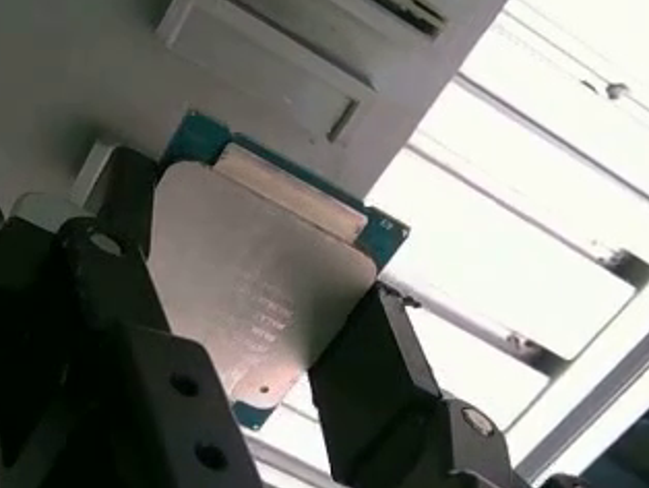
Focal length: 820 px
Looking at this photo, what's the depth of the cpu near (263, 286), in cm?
14 centimetres

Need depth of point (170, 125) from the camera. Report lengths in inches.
9 inches

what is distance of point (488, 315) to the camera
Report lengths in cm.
27 centimetres

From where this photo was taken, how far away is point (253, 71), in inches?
8 inches

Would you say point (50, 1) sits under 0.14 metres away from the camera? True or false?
False

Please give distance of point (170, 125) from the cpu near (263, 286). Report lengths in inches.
4 inches

